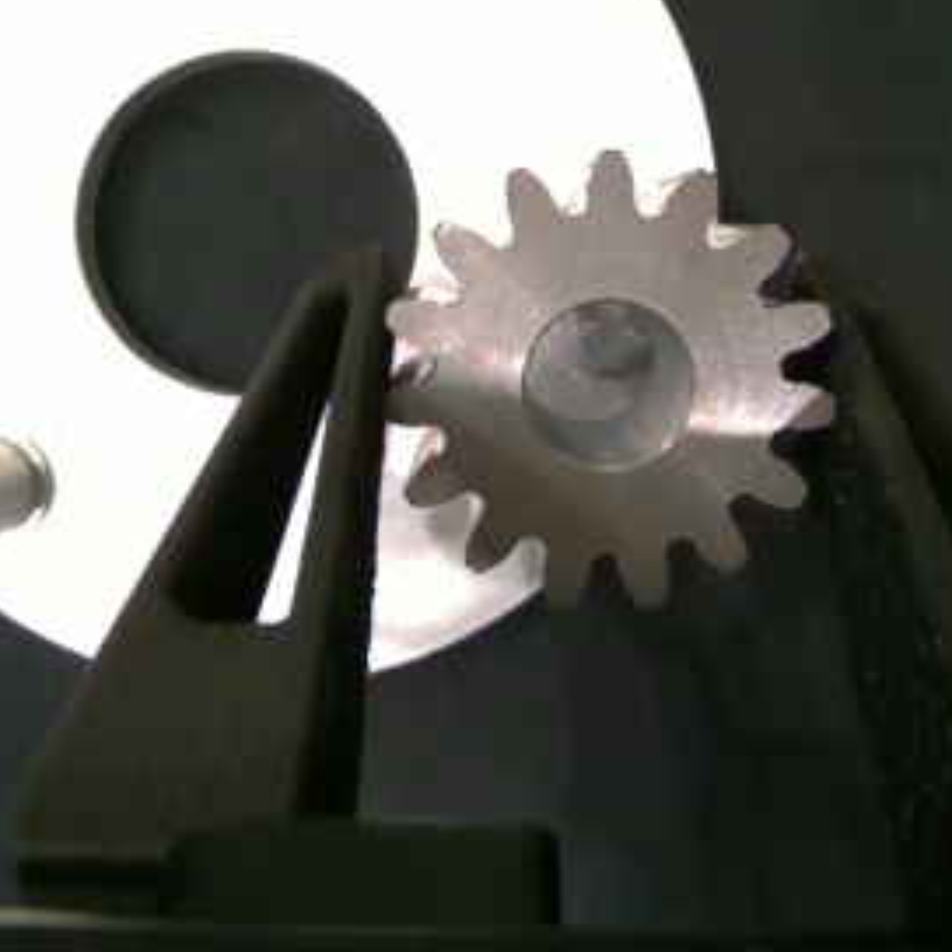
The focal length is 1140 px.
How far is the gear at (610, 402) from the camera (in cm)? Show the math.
Real size ≈ 3.7 cm
Edges: (610, 155), (610, 554)
Apparent size = 554 - 155 = 399 px
Distance from the camera = focal length × real size / apparent size = 1140 × 3.7 / 399 = 10.6 cm
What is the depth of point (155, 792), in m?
0.067
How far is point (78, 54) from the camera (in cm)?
16.6
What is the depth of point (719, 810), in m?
0.178
